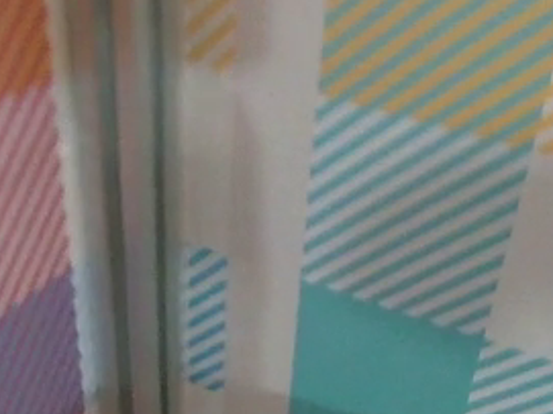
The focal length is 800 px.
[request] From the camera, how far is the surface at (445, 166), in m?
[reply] About 0.313 m
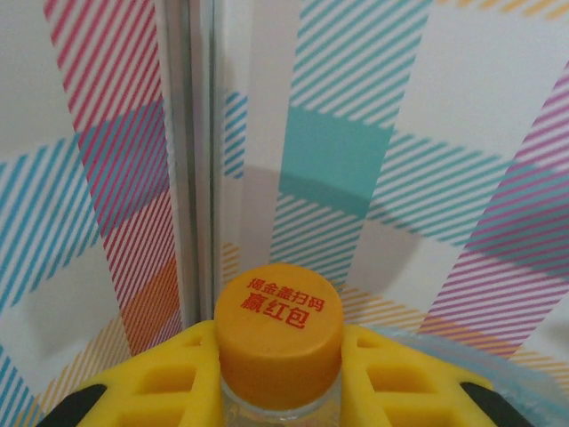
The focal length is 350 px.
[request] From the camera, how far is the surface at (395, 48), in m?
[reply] About 0.242 m
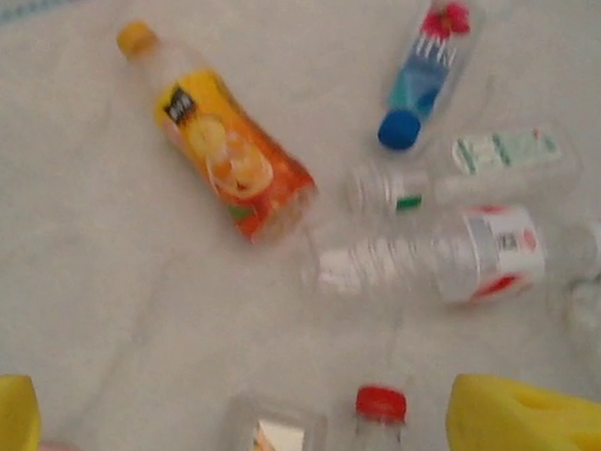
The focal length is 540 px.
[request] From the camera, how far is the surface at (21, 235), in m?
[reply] About 0.373 m
